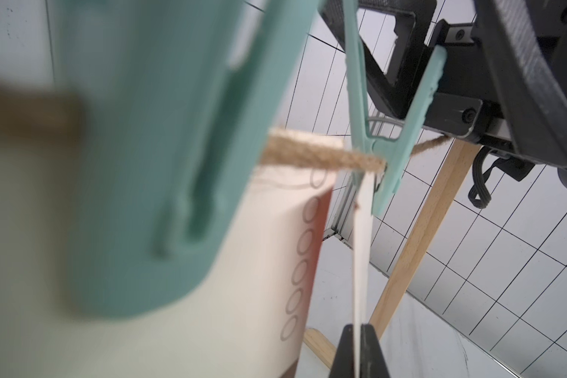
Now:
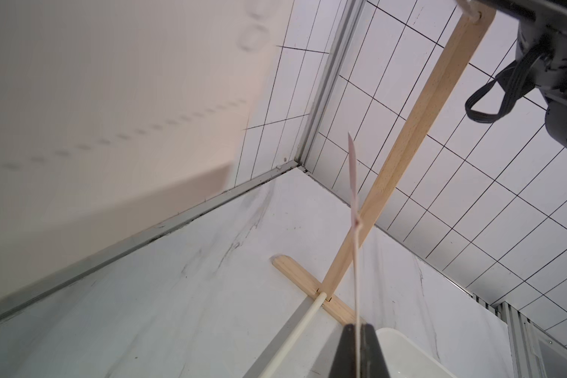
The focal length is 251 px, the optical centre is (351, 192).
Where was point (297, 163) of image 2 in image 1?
[334, 231]
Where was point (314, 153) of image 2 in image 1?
[349, 221]
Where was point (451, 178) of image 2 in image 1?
[489, 247]
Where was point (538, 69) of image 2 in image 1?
moved
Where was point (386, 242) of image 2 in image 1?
[424, 315]
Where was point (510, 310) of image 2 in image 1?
out of view
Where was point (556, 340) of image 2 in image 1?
out of view
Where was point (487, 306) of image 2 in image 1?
out of view
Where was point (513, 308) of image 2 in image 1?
out of view
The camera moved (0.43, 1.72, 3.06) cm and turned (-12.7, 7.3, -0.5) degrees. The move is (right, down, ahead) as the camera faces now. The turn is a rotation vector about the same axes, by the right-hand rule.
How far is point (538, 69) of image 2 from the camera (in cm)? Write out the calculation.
Match in image 1: it moved, so can't triangulate
Depth: about 17.4 cm
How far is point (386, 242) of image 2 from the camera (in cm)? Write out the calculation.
Match in image 1: (424, 315)
Lens distortion: small, but non-square pixels can throw off triangulation
Depth: about 65.6 cm
